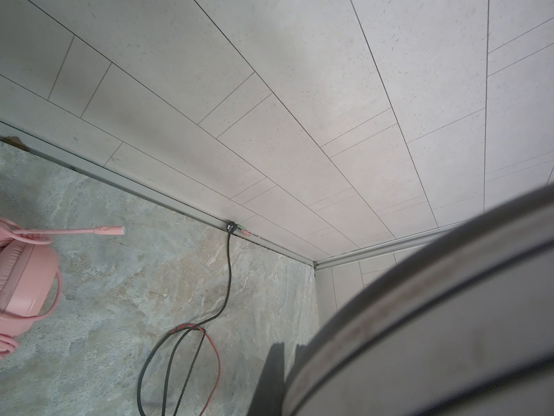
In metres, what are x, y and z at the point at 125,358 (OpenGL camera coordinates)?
(-0.243, -0.225, -0.368)

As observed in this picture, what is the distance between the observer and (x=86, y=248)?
38.1 cm

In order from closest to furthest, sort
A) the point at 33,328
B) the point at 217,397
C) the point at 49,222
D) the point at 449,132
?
the point at 33,328
the point at 49,222
the point at 449,132
the point at 217,397

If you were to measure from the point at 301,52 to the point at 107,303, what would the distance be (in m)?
0.452

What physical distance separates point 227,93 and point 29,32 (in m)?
0.218

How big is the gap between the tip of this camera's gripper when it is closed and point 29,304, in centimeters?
30.8

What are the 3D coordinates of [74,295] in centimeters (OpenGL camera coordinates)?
(-30.1, -12.2, -35.0)

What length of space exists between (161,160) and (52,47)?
194 mm

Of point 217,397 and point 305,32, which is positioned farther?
point 217,397

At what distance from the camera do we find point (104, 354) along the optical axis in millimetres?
351

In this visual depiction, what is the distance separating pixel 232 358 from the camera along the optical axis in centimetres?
51.5

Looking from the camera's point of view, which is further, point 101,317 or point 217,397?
point 217,397

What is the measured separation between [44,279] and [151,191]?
26.4cm

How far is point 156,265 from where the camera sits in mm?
457

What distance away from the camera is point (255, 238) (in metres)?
0.730

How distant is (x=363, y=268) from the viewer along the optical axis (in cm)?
87.8

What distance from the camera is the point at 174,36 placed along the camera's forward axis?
0.289 metres

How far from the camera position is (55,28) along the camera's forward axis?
11.03 inches

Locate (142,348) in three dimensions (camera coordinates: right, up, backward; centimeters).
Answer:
(-22.8, -22.4, -39.1)

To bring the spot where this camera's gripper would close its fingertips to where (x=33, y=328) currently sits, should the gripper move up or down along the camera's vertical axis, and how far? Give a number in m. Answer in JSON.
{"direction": "down", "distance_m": 0.092}

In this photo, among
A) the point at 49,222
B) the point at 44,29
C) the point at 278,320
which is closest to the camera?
the point at 44,29

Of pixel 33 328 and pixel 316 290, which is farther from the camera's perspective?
pixel 316 290

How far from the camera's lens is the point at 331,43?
29.7cm

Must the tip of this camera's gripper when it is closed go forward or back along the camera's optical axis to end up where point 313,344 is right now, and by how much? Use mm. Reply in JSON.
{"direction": "back", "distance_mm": 30}

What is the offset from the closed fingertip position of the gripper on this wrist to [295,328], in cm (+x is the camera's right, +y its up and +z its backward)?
(5.9, -30.6, -63.3)

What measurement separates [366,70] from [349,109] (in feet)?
0.195

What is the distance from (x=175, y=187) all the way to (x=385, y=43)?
455mm
